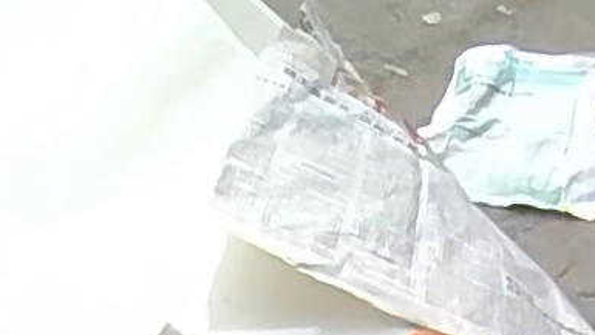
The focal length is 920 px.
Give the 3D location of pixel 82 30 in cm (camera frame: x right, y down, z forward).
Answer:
(-21.5, -14.1, 97.9)

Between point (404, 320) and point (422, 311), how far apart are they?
16 millimetres

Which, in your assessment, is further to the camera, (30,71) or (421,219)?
(30,71)

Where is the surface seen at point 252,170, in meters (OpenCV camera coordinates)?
(-0.028, 0.002, 0.605)

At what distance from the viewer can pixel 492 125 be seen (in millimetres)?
2005

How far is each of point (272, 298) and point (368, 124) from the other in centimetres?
19.6

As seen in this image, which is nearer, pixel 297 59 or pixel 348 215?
pixel 348 215

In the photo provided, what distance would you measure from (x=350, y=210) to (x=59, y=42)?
1.744 feet

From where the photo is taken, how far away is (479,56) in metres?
2.109

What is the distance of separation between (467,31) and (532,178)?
0.567 m

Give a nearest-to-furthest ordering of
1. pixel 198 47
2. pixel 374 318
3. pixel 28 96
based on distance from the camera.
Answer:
1. pixel 374 318
2. pixel 198 47
3. pixel 28 96

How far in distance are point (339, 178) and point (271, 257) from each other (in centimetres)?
10.2

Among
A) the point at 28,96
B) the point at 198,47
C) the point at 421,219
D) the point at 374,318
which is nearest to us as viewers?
the point at 374,318

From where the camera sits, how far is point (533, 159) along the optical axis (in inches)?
76.96

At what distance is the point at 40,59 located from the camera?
3.465 ft

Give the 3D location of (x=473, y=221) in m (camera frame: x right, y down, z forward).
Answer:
(0.132, 0.041, 0.683)

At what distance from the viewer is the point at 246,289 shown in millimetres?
565

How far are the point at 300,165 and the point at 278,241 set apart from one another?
7.9cm

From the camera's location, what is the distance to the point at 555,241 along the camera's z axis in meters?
1.697

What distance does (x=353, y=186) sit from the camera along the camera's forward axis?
63.0 cm

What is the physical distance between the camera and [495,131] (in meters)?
2.000

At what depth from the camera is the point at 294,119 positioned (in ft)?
2.182

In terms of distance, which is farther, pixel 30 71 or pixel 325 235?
pixel 30 71
